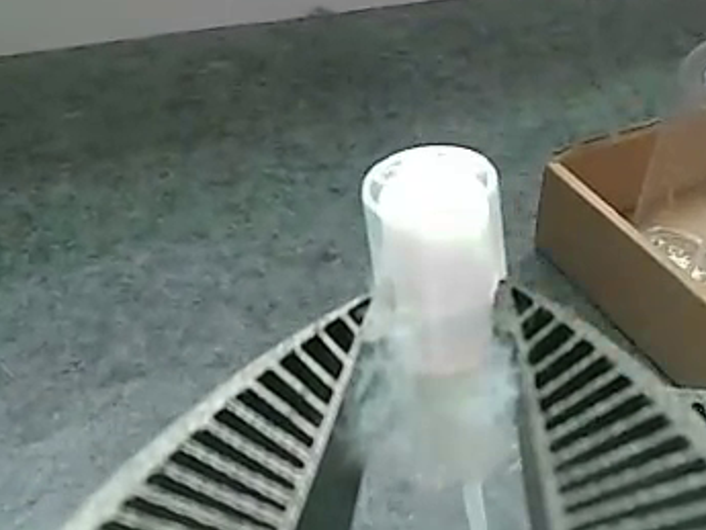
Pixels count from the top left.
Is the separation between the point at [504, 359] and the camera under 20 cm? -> Yes
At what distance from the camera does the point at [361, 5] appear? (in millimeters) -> 686 mm
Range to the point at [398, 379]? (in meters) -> 0.124 m
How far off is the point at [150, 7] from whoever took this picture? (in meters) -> 0.644 m
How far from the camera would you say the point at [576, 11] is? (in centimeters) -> 69.8 cm
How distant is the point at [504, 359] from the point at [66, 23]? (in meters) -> 0.587 m
